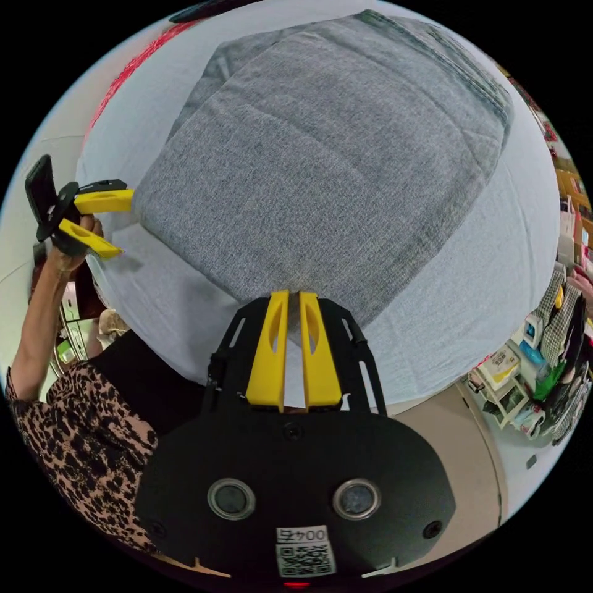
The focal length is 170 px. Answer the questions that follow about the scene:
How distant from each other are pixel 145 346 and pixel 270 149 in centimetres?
42.2

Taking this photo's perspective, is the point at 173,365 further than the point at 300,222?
Yes

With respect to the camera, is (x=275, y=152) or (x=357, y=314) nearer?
(x=275, y=152)

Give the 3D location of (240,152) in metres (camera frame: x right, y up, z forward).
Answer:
(-0.053, 0.145, 0.126)

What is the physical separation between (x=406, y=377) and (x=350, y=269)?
21.1cm

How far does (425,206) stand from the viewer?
4.85 inches

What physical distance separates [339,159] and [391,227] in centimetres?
8.1

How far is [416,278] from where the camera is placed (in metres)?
0.165

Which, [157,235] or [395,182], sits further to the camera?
[157,235]

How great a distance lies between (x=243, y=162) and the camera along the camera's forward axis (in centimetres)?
13.1

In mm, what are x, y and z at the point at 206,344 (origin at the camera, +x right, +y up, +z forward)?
(-145, -72, 252)

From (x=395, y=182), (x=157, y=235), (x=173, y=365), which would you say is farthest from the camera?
(x=173, y=365)

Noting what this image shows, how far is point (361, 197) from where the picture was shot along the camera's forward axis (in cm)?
13.4

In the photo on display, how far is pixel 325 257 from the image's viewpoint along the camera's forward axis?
162 mm

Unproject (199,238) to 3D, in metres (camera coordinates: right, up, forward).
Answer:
(-0.107, 0.069, 0.168)

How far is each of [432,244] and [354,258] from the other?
8.4 centimetres

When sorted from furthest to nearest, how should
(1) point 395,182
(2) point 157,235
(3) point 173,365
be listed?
(3) point 173,365 → (2) point 157,235 → (1) point 395,182

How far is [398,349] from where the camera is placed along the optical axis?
206 millimetres

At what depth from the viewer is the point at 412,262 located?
0.145 meters

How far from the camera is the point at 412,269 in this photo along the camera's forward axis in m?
0.147

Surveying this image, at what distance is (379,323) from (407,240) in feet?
0.334

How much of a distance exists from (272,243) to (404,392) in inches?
12.64

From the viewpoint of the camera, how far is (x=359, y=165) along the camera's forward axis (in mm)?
120
